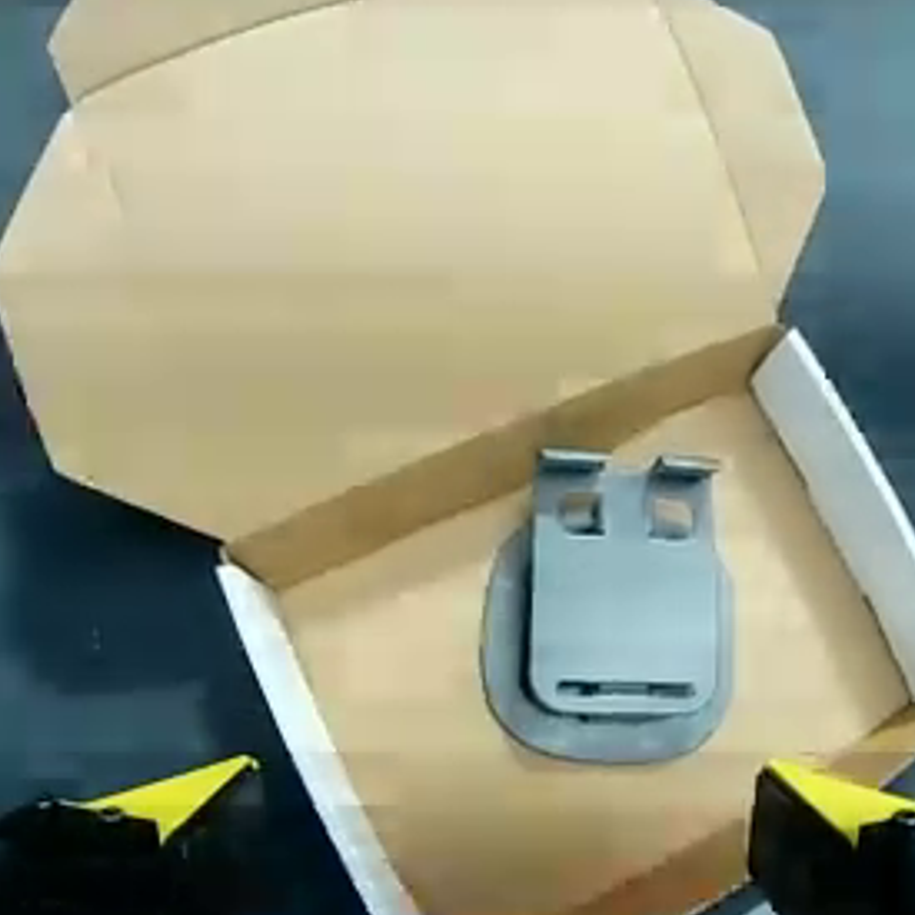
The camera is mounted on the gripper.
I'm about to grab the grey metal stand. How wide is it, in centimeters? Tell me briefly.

Best guess: 7.6 centimeters.

